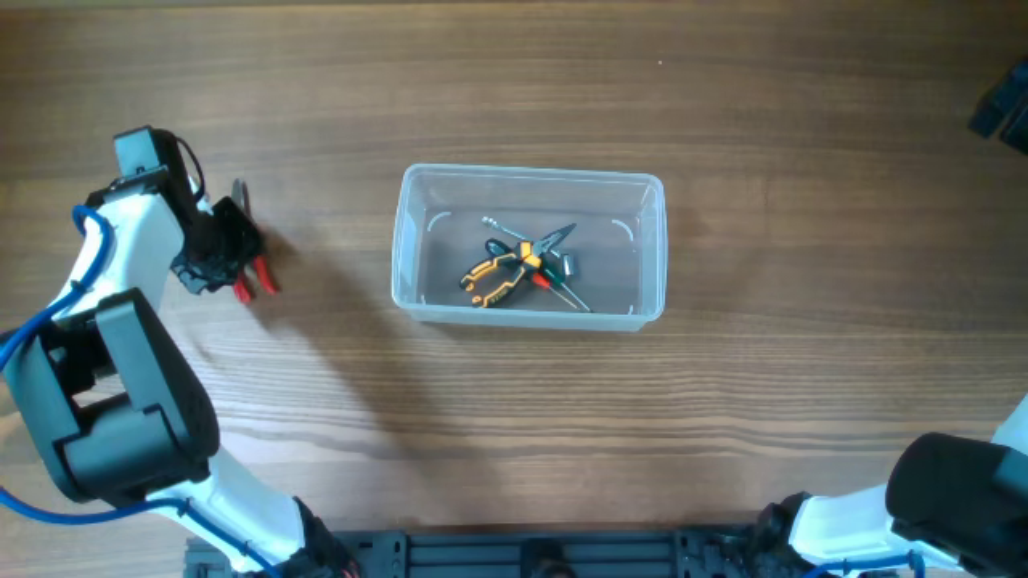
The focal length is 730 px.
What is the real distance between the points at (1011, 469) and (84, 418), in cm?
55.4
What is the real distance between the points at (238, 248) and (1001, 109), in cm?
74.6
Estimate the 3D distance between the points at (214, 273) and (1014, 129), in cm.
77.5
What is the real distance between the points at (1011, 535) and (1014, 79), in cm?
36.4
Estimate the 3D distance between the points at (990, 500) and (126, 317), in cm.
52.2
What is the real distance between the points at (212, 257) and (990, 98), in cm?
74.3
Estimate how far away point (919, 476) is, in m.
0.47
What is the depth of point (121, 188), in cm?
64.7
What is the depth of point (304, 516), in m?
0.70
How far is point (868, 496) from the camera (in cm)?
58.1
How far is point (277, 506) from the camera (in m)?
0.66
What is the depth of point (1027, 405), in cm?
43.5
